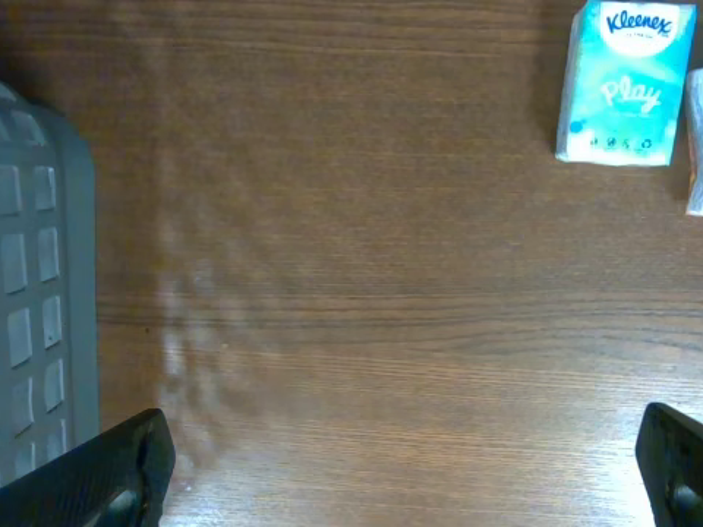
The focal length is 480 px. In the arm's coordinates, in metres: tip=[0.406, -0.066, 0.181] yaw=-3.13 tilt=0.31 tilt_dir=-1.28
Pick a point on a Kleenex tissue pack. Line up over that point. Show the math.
Kleenex tissue pack: pixel (630, 37)
Spot straight below the gripper: (434, 270)
Error right in the picture ≈ 0.091 m
Error up in the picture ≈ 0.121 m
Picture right, in the arm's axes = (cos(yaw), sin(yaw)) = (cos(-3.13), sin(-3.13)) = (-1.000, -0.012)
Picture up, in the arm's axes = (-sin(yaw), cos(yaw)) = (0.012, -1.000)
Move = error right · picture right + error up · picture up = 0.091 · (-1.000, -0.012) + 0.121 · (0.012, -1.000) = (-0.090, -0.122) m
Goal = tip + move = (0.406, -0.066) + (-0.090, -0.122) = (0.316, -0.188) m
Length of the move = √((-0.090)² + (-0.122)²) = 0.152 m
Lined up before the move (within 0.02 m)? 0.152 ≥ 0.02, so no
